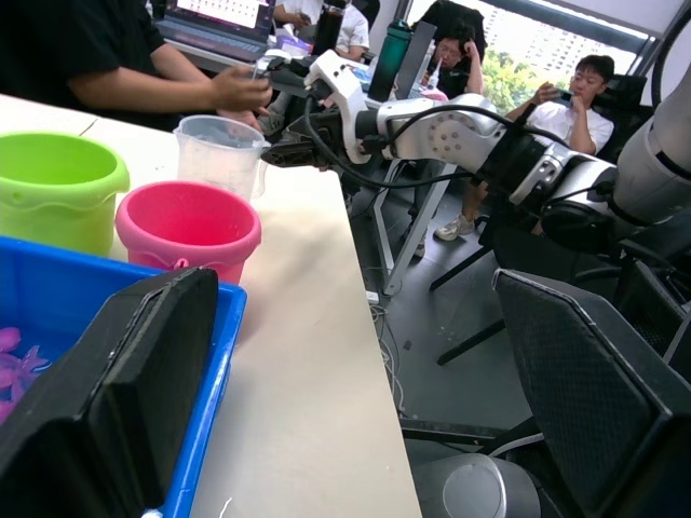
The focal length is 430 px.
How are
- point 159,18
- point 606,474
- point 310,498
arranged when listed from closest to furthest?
1. point 606,474
2. point 310,498
3. point 159,18

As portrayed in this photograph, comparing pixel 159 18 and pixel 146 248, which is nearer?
pixel 146 248

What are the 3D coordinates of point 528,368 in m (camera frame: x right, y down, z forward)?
(0.036, 0.021, 0.082)

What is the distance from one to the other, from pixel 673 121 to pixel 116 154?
0.423m

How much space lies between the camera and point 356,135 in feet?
1.350

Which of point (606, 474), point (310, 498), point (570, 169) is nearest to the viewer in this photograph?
point (606, 474)

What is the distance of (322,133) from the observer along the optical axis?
0.424 meters

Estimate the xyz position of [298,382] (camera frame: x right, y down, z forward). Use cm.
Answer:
(-3.6, 9.5, 32.8)

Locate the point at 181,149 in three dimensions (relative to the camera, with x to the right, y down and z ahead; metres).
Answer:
(-0.164, -0.112, 0.424)

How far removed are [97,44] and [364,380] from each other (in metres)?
0.848

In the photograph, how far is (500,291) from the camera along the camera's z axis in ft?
0.314

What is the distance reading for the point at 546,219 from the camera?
36.8 cm

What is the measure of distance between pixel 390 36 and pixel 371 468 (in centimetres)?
92.6

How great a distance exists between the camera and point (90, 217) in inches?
12.30

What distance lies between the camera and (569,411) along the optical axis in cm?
7.0

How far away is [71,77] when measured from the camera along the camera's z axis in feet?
2.661

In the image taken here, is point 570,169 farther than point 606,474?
Yes

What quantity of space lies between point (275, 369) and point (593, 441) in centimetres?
28.9

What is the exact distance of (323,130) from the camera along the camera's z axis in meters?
0.422

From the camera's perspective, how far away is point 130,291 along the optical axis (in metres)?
0.073

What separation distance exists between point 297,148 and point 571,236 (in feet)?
0.897

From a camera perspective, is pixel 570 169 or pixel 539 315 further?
pixel 570 169

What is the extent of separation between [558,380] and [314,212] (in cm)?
45.3
